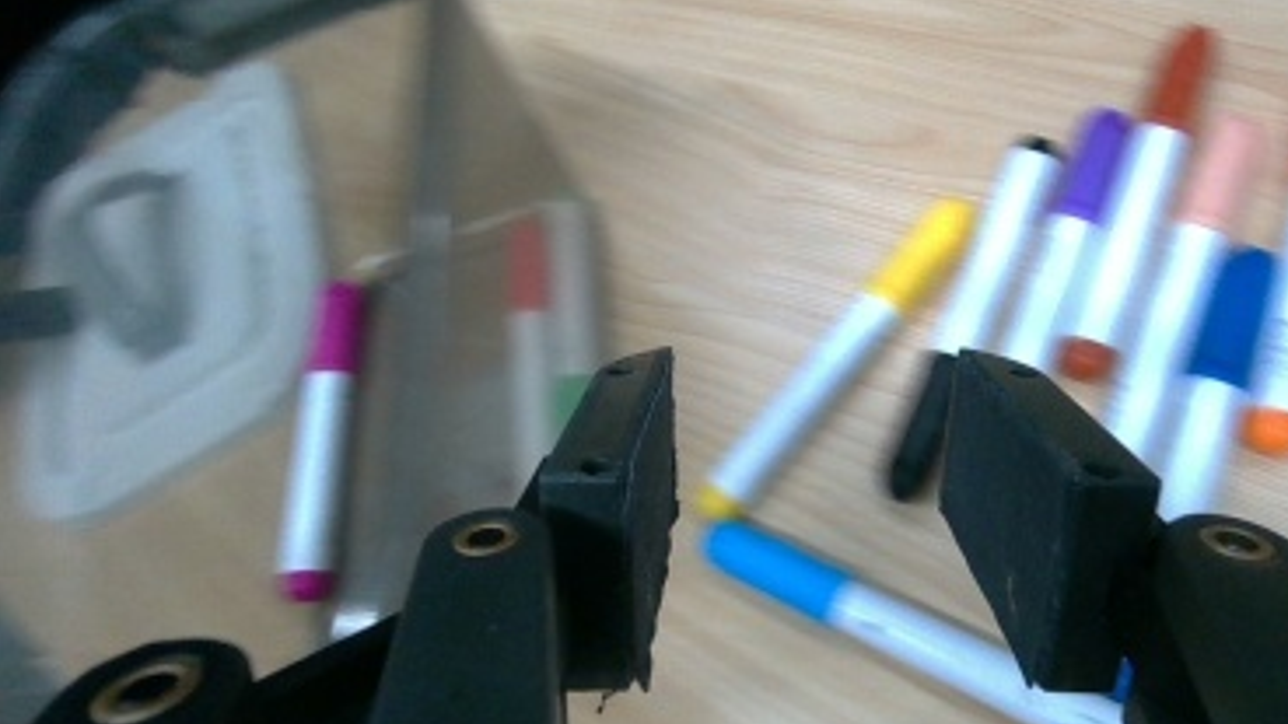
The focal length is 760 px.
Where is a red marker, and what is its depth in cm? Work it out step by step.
Location: (1156, 145)
Edges: (1111, 194), (1164, 211)
Size in the image = √((1164 - 1111)² + (211 - 194)²) = 56 px
True size ≈ 1.7 cm
Depth = focal length · true size / size in the image = 760 · 1.7 / 56 = 23.1 cm
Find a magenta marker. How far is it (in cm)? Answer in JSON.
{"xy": [309, 529], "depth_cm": 27.7}
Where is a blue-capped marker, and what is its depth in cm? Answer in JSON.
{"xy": [1209, 403], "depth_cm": 20.7}
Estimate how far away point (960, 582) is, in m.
0.221
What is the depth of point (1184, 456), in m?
0.205
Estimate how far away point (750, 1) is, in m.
0.346
